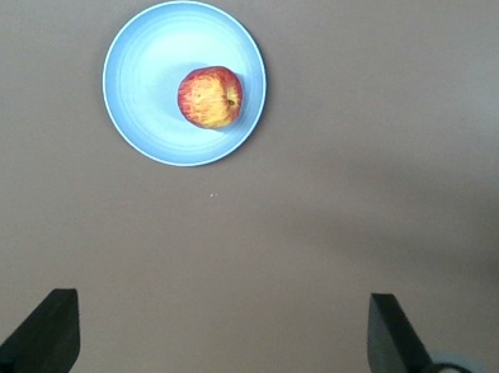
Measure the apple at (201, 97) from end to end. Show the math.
True size ≈ 7.2 cm
Endpoints: (178, 97), (241, 97)
Apparent size = 241 - 178 = 63 px
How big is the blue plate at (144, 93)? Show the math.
True size ≈ 20.2 cm
Endpoints: (118, 34), (251, 134)
Apparent size = √((251 - 118)² + (134 - 34)²) = 166 px
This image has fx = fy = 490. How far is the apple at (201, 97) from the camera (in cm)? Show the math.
Distance from the camera = focal length × true size / apparent size = 490 × 7.2 / 63 = 56.0 cm
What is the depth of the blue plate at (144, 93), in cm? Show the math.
Distance from the camera = focal length × true size / apparent size = 490 × 20.2 / 166 = 59.6 cm
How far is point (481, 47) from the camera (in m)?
0.594
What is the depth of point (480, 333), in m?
0.641
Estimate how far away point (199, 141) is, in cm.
61.5
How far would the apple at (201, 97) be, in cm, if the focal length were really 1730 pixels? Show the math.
Distance from the camera = focal length × true size / apparent size = 1730 × 7.2 / 63 = 197.7 cm
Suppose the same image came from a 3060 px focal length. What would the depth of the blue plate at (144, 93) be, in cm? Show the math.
Distance from the camera = focal length × true size / apparent size = 3060 × 20.2 / 166 = 372.4 cm
